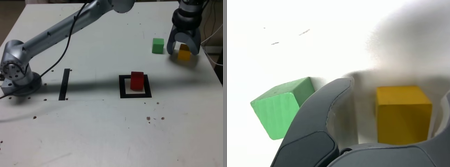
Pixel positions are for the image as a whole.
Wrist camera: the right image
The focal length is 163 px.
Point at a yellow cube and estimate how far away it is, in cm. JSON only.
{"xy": [403, 115], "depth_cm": 12.5}
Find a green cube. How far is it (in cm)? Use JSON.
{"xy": [283, 107], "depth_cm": 13.2}
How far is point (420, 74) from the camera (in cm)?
15.2
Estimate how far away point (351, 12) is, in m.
0.137
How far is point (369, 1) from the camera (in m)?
0.133
